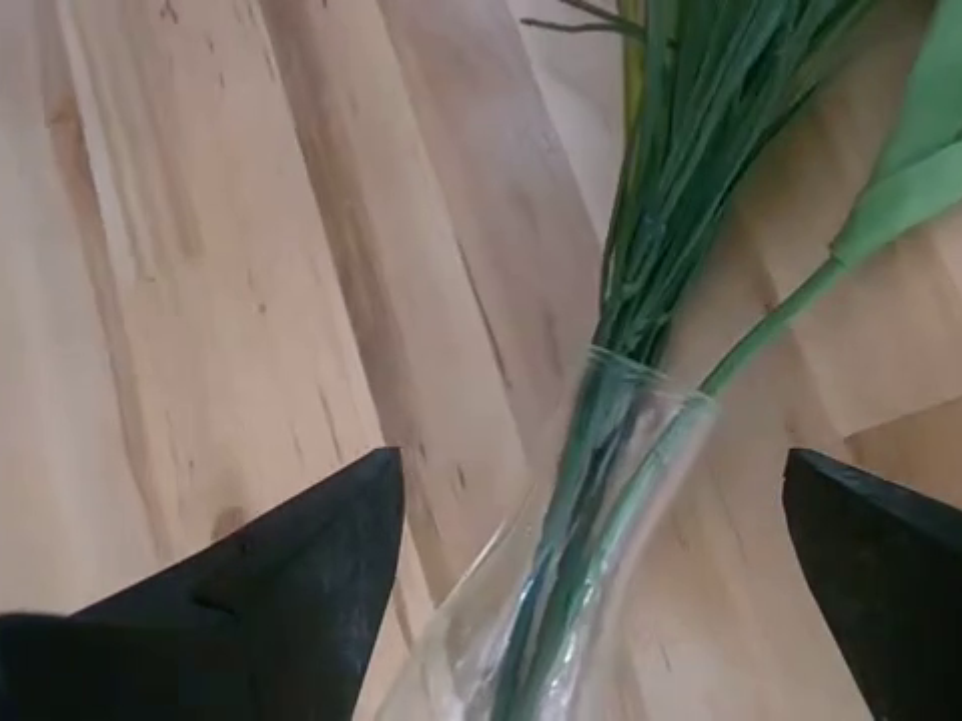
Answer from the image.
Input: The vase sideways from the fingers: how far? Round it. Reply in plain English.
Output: 2 cm left.
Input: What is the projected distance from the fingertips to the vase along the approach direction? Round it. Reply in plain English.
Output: Still 6 cm.
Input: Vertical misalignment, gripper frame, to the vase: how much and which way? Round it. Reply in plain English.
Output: You need 9 cm down.
